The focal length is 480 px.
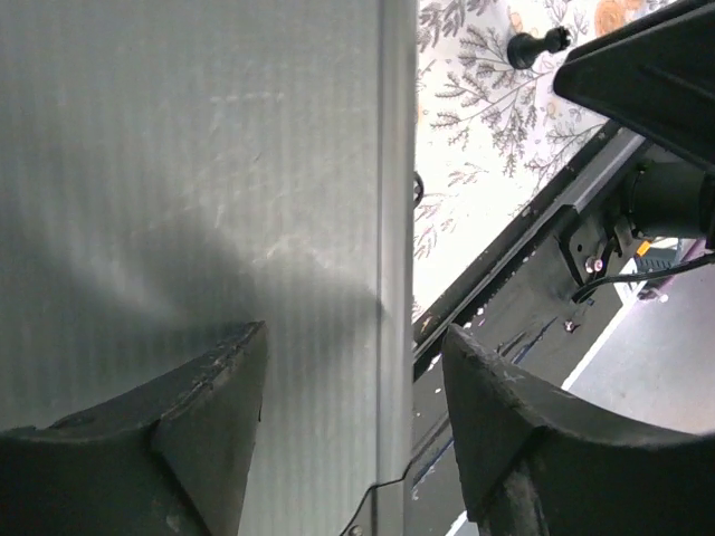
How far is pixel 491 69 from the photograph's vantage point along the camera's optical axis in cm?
32.7

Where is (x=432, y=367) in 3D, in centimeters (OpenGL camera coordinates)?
(5.2, -6.9, -33.1)

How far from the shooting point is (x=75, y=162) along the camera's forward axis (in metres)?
0.121

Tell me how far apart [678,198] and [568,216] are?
8.2cm

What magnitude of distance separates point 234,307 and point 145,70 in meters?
0.070

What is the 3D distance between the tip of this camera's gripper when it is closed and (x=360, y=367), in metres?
0.026

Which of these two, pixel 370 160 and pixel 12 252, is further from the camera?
pixel 370 160

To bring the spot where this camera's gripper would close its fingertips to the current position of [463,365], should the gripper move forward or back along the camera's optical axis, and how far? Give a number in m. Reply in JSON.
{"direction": "back", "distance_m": 0.034}

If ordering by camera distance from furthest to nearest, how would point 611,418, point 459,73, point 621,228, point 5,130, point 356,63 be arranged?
point 621,228
point 459,73
point 356,63
point 5,130
point 611,418

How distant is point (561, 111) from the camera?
0.368m

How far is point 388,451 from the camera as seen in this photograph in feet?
0.588

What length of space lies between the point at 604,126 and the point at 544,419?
393 mm

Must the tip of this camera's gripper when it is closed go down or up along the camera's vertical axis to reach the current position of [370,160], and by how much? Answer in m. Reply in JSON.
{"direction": "up", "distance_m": 0.057}

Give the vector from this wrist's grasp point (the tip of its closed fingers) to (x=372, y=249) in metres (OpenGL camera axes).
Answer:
(0.007, 0.027, -0.020)

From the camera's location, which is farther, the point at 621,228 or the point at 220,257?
the point at 621,228

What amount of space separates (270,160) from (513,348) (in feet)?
0.920

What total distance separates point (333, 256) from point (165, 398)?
85 millimetres

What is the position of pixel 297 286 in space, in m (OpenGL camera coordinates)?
(-0.019, -0.006, -0.156)

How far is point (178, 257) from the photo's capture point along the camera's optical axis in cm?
13.5

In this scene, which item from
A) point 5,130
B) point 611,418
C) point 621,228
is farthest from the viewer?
point 621,228

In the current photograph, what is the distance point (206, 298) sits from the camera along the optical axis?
0.459 feet

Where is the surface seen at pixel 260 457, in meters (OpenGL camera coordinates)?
(-0.031, -0.061, -0.154)

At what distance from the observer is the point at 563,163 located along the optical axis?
0.376 meters

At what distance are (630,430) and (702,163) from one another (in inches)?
6.80

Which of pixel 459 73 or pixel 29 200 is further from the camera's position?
pixel 459 73

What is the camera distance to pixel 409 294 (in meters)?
0.181

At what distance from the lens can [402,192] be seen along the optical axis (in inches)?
6.93
